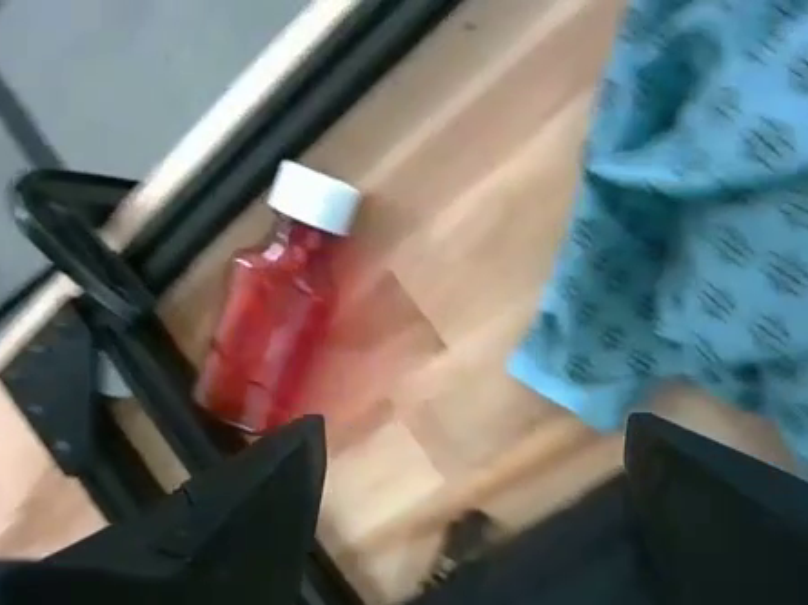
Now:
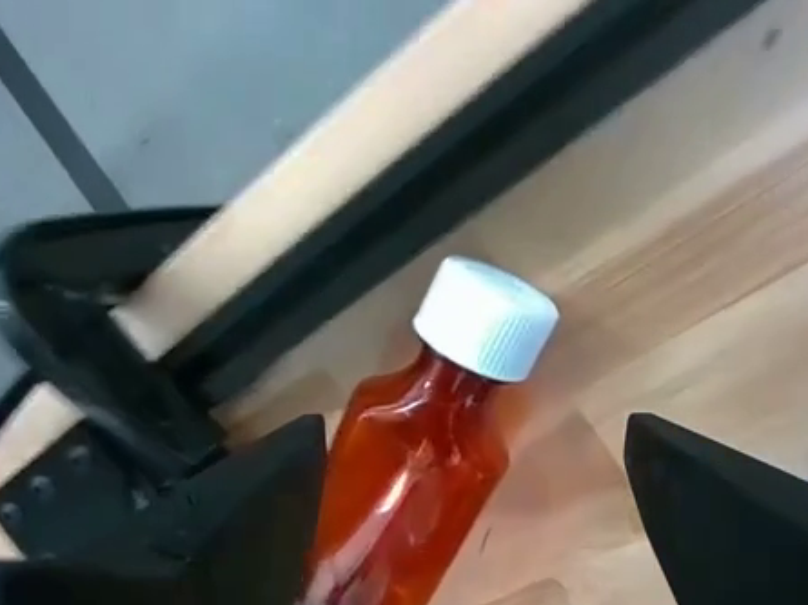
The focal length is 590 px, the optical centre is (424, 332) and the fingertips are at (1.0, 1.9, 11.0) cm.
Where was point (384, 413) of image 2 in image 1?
[250, 257]
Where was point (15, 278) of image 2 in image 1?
[27, 195]
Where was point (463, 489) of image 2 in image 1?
[309, 309]
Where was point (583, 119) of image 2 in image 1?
[364, 79]
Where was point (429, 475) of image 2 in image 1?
[285, 300]
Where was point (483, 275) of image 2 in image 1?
[314, 171]
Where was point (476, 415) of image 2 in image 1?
[309, 258]
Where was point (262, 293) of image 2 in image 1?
[180, 203]
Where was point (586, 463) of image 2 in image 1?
[397, 309]
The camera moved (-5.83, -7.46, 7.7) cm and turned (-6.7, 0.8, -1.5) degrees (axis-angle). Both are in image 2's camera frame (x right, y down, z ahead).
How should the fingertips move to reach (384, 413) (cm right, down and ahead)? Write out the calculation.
In image 1: (250, 257)
Lens distortion: small
Without the rotation = (250, 257) rotated by (6.7, -0.8, 1.5) degrees = (240, 180)
Disparity in y = 180 - 413 = -233 px
Pixels from centre = 180 - 332 = -152 px
Depth = (focal length * move down - pixels from centre * move ahead) / disparity = (590 * (-7.46) - (-152) * 7.7) / (-233) = (-4401.4 - (-1170.4)) / (-233) = -3231 / (-233) = 13.9 cm
Right of the camera = (x - centre x) * depth / focal length = (384 - 424) * 13.9 / 590 = -0.9 cm
Down from the camera = (y - centre y) * depth / focal length = (413 - 332) * 13.9 / 590 = 1.9 cm
Offset = (right, down, depth) - fingertips = (-0.9, 1.9, 13.9) - (1.0, 1.9, 11.0) = (-1.9, 0.0, 2.9) cm
Between the fingers? no
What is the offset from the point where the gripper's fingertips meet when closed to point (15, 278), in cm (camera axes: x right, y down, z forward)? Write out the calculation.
In image 1: (27, 195)
Lens distortion: small
Without the rotation = (27, 195) rotated by (6.7, -0.8, 1.5) degrees = (5, 107)
Disparity in y = 107 - 278 = -171 px
Pixels from centre = 107 - 332 = -225 px
Depth = (focal length * move down - pixels from centre * move ahead) / disparity = (590 * (-7.46) - (-225) * 7.7) / (-171) = (-4401.4 - (-1732.5)) / (-171) = -2668.9 / (-171) = 15.6 cm
Right of the camera ~ -11.0 cm
Down from the camera ~ -1.4 cm
Offset = (right, down, depth) - fingertips = (-11.0, -1.4, 15.6) - (1.0, 1.9, 11.0) = (-12.0, -3.3, 4.6) cm
Between the fingers? no
